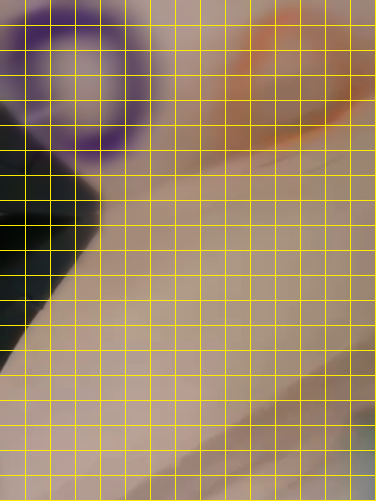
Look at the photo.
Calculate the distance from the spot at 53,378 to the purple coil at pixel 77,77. 0.105 m
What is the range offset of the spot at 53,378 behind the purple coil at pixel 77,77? 0.026 m
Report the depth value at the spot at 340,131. 0.199 m
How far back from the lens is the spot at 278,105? 0.182 m
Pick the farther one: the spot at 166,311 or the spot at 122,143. the spot at 166,311
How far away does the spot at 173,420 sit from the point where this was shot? 0.200 m
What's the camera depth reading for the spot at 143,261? 0.175 m
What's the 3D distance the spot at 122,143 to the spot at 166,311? 0.067 m
